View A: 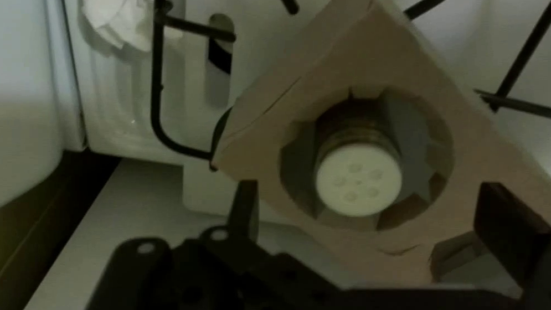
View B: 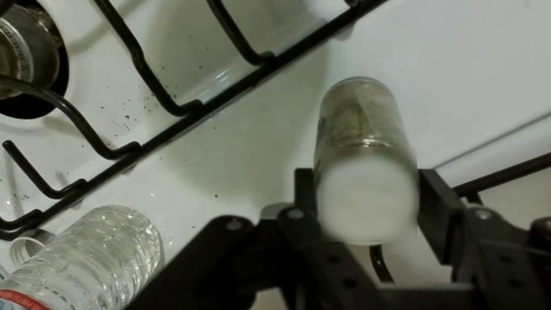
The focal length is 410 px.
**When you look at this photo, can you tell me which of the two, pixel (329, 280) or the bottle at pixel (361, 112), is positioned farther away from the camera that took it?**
In this photo, of pixel (329, 280) and the bottle at pixel (361, 112), the more distant one is the bottle at pixel (361, 112).

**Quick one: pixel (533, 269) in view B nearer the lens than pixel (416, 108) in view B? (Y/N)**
Y

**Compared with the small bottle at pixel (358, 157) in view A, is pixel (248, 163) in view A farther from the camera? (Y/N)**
Y

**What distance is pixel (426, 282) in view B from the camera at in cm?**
The distance between the camera and pixel (426, 282) in view B comes out to 26.1 cm.

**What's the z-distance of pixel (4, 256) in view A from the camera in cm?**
Pixel (4, 256) in view A appears at a camera distance of 38.4 cm.

